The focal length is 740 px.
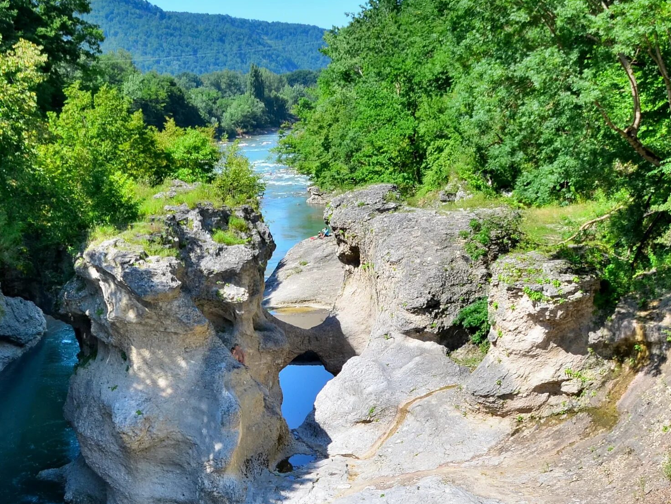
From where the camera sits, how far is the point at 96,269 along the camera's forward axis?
19.8 m

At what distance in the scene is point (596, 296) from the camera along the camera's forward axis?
2128cm

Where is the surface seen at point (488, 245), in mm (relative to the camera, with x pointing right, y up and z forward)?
(4844, 184, 25558)

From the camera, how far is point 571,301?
20.8m

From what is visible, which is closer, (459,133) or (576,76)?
(576,76)

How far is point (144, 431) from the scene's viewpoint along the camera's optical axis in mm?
19505

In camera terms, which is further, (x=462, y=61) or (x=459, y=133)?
(x=459, y=133)

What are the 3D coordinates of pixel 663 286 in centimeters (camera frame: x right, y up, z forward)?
(779, -87, 1961)

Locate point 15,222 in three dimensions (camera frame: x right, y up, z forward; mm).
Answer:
(-10649, 991, 23522)

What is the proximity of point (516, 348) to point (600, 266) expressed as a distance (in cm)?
309

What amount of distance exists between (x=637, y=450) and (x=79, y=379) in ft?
48.9

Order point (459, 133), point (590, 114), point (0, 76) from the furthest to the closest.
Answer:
point (459, 133) > point (0, 76) > point (590, 114)

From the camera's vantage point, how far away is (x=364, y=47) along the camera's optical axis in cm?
5591

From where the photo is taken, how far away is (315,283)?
42355 millimetres

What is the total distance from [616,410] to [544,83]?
8151mm

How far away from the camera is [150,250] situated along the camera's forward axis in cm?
1971

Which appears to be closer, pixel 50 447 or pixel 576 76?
pixel 576 76

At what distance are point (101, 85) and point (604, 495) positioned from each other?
3591 centimetres

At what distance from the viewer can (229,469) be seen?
1989cm

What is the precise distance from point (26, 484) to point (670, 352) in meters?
19.3

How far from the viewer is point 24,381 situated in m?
31.1

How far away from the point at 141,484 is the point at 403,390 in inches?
338

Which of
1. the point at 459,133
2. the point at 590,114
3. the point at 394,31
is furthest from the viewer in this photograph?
the point at 394,31
